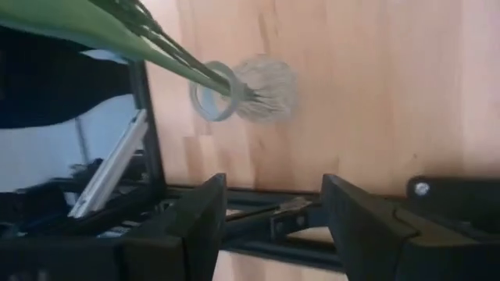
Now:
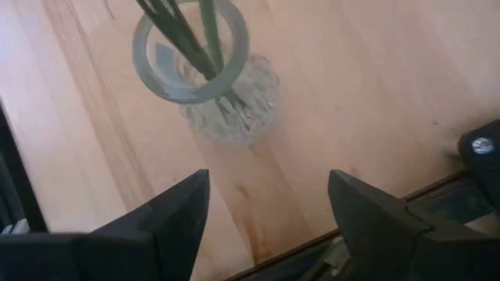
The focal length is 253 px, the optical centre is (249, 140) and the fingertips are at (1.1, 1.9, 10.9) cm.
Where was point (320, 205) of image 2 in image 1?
[306, 174]
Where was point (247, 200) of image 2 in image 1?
[262, 150]
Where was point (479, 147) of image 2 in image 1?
[418, 188]
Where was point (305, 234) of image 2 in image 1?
[290, 185]
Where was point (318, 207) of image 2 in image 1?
[304, 174]
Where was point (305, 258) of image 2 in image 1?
[279, 198]
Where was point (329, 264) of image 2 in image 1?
[279, 207]
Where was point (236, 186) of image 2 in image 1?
[258, 140]
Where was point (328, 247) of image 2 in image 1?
[293, 198]
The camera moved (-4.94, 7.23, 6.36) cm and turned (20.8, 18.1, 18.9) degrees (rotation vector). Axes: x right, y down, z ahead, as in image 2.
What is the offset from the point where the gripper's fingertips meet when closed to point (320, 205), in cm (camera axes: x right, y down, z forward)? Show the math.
Same point in image 1: (306, 174)
Lens distortion: small
Without the rotation = (306, 174) rotated by (-20.8, -18.1, -18.9) degrees = (252, 264)
Shift in x = 252 − 320 = -68 px
Pixels from centre = 252 − 249 = 3 px
Depth = (focal length × move right − pixels from centre × move ahead) ÷ shift = (253 × (-4.94) − 3 × 6.36) ÷ (-68) = (-1249.82 − 19.08) ÷ (-68) = -1268.9 ÷ (-68) = 18.7 cm
Right of the camera = (x − centre x) × depth ÷ focal length = (320 − 249) × 18.7 ÷ 253 = 5.2 cm
Down from the camera = (y − centre y) × depth ÷ focal length = (205 − 140) × 18.7 ÷ 253 = 4.8 cm
Offset = (right, down, depth) − fingertips = (5.2, 4.8, 18.7) − (1.1, 1.9, 10.9) = (4.1, 2.9, 7.8) cm
Would closing now pinch that exact spot? no
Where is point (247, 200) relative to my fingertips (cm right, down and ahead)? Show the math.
Same point in image 1: (262, 150)
Lens distortion: small
Without the rotation = (262, 150) rotated by (-20.8, -18.1, -18.9) degrees = (198, 257)
Shift in y = 257 − 200 = 57 px
Pixels from centre = 257 − 140 = 117 px
Depth = (focal length × move down − pixels from centre × move ahead) ÷ shift = (253 × 7.23 − 117 × 6.36) ÷ 57 = (1829.19 − 744.12) ÷ 57 = 1085.07 ÷ 57 = 19.0 cm
Right of the camera = (x − centre x) × depth ÷ focal length = (247 − 249) × 19.0 ÷ 253 = -0.2 cm
Down from the camera = (y − centre y) × depth ÷ focal length = (200 − 140) × 19.0 ÷ 253 = 4.5 cm
Offset = (right, down, depth) − fingertips = (-0.2, 4.5, 19.0) − (1.1, 1.9, 10.9) = (-1.3, 2.6, 8.1) cm
Would closing now pinch that exact spot? no
